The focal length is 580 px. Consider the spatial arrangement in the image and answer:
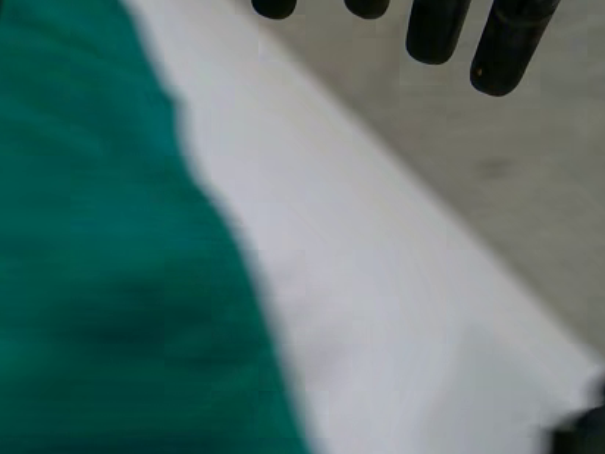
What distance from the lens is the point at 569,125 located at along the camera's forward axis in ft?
2.00

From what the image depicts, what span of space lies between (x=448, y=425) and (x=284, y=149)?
0.28m

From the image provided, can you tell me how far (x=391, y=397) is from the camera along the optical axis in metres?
0.36

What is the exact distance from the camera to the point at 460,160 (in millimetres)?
666

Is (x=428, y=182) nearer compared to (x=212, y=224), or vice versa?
(x=212, y=224)

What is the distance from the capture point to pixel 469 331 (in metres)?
0.52

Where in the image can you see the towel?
(9, 388)

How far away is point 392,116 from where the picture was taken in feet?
2.27

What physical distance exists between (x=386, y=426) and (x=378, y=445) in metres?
0.02

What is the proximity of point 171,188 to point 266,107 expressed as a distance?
24.7 cm

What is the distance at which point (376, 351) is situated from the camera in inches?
15.36

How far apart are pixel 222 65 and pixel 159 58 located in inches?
4.28

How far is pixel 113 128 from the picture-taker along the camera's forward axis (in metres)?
0.37

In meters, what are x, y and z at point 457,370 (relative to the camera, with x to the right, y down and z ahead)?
(0.116, 0.108, 0.447)

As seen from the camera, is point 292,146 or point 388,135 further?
point 388,135

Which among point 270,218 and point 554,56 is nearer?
point 270,218

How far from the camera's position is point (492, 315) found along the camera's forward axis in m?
0.59

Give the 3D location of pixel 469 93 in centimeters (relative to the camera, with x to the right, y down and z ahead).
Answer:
(18.2, -14.7, 65.0)
